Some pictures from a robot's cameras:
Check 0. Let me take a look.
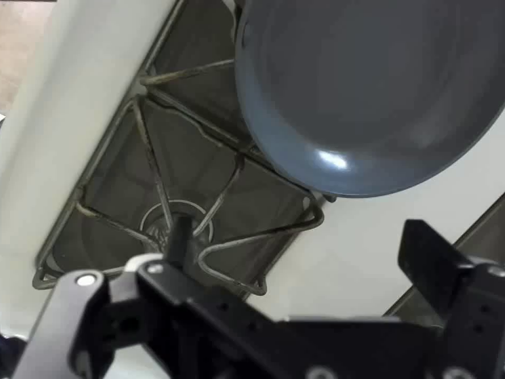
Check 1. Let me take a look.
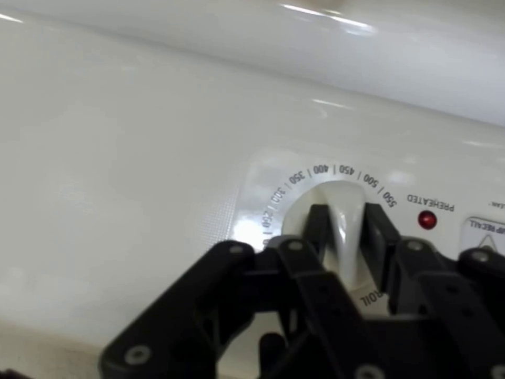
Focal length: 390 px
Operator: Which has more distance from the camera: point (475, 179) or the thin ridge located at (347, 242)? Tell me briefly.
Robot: Point (475, 179) is further away.
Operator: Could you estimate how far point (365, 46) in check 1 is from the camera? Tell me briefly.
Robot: Close to 29.6 centimeters.
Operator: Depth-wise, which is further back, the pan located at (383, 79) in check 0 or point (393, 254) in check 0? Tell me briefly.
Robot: point (393, 254) in check 0
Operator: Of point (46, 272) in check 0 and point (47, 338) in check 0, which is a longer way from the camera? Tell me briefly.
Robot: Point (46, 272) in check 0 is more distant.
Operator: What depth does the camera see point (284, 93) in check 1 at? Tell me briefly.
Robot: Around 20.1 centimeters.
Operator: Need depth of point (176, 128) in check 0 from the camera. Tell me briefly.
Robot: Somewhere near 35.5 centimeters.
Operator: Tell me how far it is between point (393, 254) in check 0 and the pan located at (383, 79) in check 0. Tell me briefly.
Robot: 19.9 centimeters or so.
